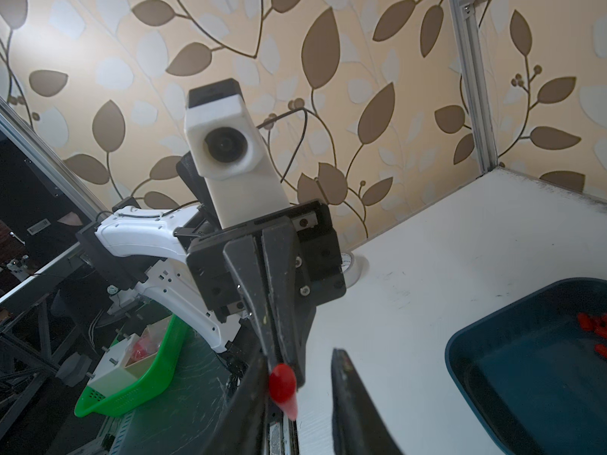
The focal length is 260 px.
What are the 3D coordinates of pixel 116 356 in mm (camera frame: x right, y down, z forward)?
(-554, 354, 742)

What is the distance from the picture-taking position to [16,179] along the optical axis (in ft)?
2.206

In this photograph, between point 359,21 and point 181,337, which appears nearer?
point 359,21

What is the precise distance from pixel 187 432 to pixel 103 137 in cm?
68.5

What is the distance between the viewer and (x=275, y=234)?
16.7cm

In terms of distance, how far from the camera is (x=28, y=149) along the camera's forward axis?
590 mm

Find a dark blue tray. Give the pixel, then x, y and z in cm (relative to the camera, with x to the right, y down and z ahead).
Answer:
(477, 335), at (26.0, 15.1, 39.4)

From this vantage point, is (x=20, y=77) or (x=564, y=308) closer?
(x=564, y=308)

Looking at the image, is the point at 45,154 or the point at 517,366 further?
the point at 45,154

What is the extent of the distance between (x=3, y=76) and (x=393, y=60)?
907 millimetres

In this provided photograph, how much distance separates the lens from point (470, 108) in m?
0.716

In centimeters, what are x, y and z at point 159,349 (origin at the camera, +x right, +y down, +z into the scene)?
(-40.0, 31.5, 69.8)

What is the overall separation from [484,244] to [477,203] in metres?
0.147

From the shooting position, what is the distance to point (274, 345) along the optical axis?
0.375 ft

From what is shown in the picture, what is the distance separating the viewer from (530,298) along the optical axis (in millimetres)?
382

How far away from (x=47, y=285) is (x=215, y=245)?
1.001 m

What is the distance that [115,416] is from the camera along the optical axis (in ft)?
2.373

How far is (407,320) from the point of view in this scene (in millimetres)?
525
